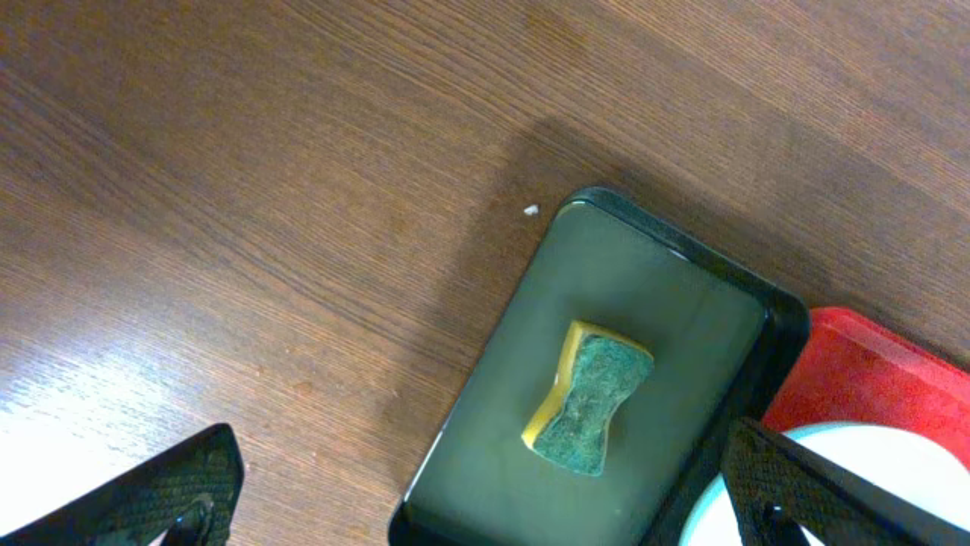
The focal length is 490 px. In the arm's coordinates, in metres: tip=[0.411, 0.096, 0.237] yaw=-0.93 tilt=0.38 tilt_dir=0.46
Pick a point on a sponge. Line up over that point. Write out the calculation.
Sponge: pixel (603, 361)
Spot straight below the gripper: (460, 294)
Error right in the image ≈ 0.094 m
Error up in the image ≈ -0.041 m
Image right, in the arm's axes = (cos(yaw), sin(yaw)) = (cos(-0.93), sin(-0.93)) = (0.598, -0.802)
Image up, in the arm's axes = (-sin(yaw), cos(yaw)) = (0.802, 0.598)
Move = error right · image right + error up · image up = 0.094 · (0.598, -0.802) + (-0.041) · (0.802, 0.598) = (0.023, -0.100) m
Goal = tip + move = (0.411, 0.096) + (0.023, -0.100) = (0.434, -0.004) m
Length of the move = √(0.023² + (-0.100)²) = 0.103 m
Lined up before moving (within 0.02 m)? 0.103 ≥ 0.02, so no
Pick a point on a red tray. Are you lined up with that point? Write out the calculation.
Red tray: pixel (864, 378)
Spot straight below the gripper: (460, 294)
Error right in the image ≈ 0.305 m
Error up in the image ≈ -0.066 m
Image right, in the arm's axes = (cos(yaw), sin(yaw)) = (cos(-0.93), sin(-0.93)) = (0.598, -0.802)
Image up, in the arm's axes = (-sin(yaw), cos(yaw)) = (0.802, 0.598)
Move = error right · image right + error up · image up = 0.305 · (0.598, -0.802) + (-0.066) · (0.802, 0.598) = (0.129, -0.284) m
Goal = tip + move = (0.411, 0.096) + (0.129, -0.284) = (0.540, -0.188) m
Length of the move = √(0.129² + (-0.284)²) = 0.312 m
Lined up (within 0.02 m)? 0.312 ≥ 0.02, so no
